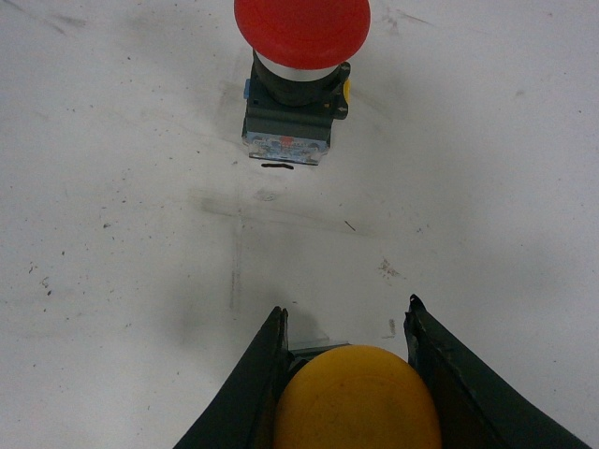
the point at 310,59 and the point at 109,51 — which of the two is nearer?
the point at 310,59

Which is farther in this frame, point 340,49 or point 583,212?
point 583,212

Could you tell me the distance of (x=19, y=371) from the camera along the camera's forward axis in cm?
13.8

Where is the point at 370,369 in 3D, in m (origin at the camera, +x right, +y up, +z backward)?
(0.015, -0.030, -0.078)

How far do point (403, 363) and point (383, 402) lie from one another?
12 millimetres

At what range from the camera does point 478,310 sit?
0.535ft

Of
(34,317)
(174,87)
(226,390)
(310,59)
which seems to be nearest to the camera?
(226,390)

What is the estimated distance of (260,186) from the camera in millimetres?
166

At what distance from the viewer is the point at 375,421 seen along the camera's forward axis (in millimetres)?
74

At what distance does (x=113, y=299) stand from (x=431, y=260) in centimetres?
13.5

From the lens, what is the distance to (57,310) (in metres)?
0.14

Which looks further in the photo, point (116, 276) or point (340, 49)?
point (116, 276)

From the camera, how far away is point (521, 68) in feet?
0.65

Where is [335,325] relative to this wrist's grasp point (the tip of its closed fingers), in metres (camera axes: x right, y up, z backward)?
(0.007, -0.018, -0.054)

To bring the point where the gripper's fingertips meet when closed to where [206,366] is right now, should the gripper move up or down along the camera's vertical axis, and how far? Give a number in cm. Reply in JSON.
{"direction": "down", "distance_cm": 3.1}

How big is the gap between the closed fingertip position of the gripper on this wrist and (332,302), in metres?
0.06

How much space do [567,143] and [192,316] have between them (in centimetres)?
20.1

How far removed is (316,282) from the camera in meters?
0.16

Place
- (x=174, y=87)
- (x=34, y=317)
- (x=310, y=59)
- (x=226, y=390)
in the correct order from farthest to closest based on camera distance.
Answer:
1. (x=174, y=87)
2. (x=34, y=317)
3. (x=310, y=59)
4. (x=226, y=390)

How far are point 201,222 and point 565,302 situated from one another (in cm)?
16.8

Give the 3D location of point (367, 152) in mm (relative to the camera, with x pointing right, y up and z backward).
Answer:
(32, 36, -175)

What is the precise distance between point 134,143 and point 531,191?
0.19m

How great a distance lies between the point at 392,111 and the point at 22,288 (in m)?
0.18

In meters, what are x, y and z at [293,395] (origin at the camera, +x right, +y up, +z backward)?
(-0.001, -0.034, -0.076)

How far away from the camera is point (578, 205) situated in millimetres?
181

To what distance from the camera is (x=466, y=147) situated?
18.2cm

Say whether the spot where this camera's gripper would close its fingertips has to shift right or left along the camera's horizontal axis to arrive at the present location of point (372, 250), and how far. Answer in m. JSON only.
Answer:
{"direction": "right", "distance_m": 0.024}
